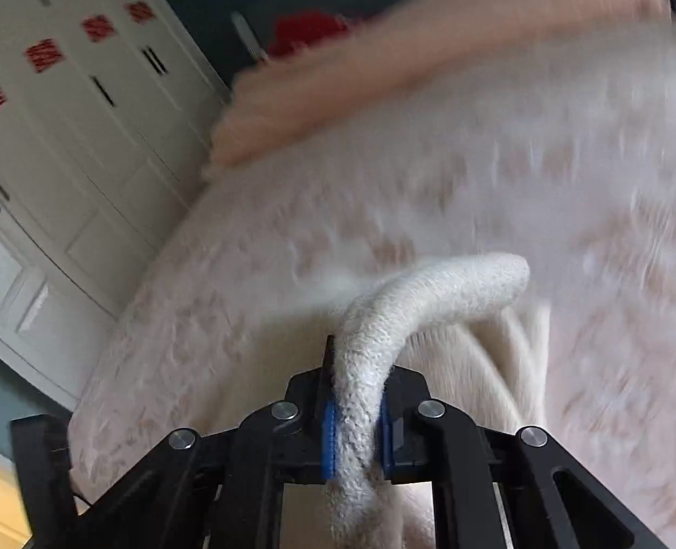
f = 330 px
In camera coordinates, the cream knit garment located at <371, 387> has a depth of 8.9 cm.
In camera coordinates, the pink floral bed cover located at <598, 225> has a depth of 23.7 cm.
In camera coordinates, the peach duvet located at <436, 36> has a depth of 67.0 cm.
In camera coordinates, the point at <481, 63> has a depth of 64.3 cm.
